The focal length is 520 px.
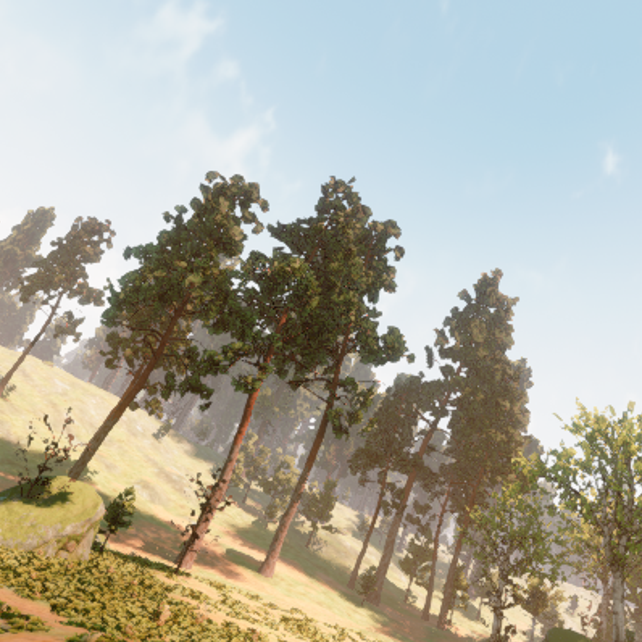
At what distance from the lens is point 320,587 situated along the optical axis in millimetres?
50166

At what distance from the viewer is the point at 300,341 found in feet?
156

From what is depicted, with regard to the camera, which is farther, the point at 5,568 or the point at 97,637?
the point at 5,568

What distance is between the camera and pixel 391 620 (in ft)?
169

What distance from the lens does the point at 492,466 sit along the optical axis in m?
56.2

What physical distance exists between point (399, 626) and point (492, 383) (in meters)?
27.7

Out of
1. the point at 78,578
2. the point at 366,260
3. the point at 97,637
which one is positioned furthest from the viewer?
the point at 366,260

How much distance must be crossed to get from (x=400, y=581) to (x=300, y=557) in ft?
63.1

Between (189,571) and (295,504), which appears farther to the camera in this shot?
(295,504)

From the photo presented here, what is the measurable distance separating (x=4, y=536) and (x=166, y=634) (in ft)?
33.3

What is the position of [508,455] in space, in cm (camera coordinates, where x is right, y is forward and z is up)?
(2129, 5578, -1489)

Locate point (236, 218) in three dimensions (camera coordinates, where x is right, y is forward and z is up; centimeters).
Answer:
(-727, 4832, 952)

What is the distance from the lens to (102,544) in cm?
3633

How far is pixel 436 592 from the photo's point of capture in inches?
2977

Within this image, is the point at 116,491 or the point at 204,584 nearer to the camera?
the point at 204,584

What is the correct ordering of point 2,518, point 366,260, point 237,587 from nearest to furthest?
point 2,518
point 237,587
point 366,260

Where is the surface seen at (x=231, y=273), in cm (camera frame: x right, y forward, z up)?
(-725, 4581, 427)

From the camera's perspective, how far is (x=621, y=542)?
134 ft

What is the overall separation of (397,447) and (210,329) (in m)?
32.1

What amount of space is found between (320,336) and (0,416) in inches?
1478

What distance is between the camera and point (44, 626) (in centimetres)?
1194

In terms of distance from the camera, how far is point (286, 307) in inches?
1773

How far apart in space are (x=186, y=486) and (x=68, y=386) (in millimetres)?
26391
